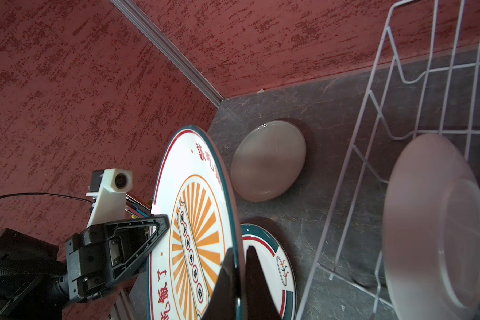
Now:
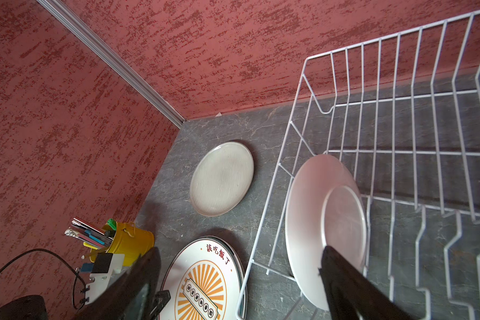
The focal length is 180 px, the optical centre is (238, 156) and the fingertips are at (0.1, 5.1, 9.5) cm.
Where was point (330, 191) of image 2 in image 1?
[453, 186]
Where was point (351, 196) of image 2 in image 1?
[473, 195]
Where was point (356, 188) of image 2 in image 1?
[477, 184]
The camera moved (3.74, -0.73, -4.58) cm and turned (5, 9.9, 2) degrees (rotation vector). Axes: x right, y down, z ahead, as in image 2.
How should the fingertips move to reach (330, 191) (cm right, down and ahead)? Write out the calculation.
Same point in image 1: (453, 186)
Lens distortion: small
Corrected for the turn = (453, 186) rotated by (-5, -9.9, -2) degrees = (393, 190)
Shift in x = 393 - 330 = 63 px
Pixels from centre = 393 - 238 = 155 px
Depth = (focal length * move right - pixels from centre * move ahead) / shift = (180 * 3.74 - 155 * (-4.58)) / 63 = (673.2 - (-709.9)) / 63 = 1383.1 / 63 = 22.0 cm
Right of the camera: about 11.3 cm
Down from the camera: about 3.9 cm
Offset = (right, down, depth) - fingertips = (11.3, 3.9, 22.0) - (0.1, 5.1, 9.5) = (11.2, -1.2, 12.5) cm
Between the fingers? no
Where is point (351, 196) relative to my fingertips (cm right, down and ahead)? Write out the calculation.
Same point in image 1: (473, 195)
Lens distortion: small
Corrected for the turn = (473, 195) rotated by (-5, -9.9, -2) degrees = (408, 197)
Shift in x = 408 - 351 = 57 px
Pixels from centre = 408 - 238 = 170 px
Depth = (focal length * move right - pixels from centre * move ahead) / shift = (180 * 3.74 - 170 * (-4.58)) / 57 = (673.2 - (-778.6)) / 57 = 1451.8 / 57 = 25.5 cm
Right of the camera: about 16.1 cm
Down from the camera: about 5.2 cm
Offset = (right, down, depth) - fingertips = (16.1, 5.2, 25.5) - (0.1, 5.1, 9.5) = (16.0, 0.1, 16.0) cm
Between the fingers? no
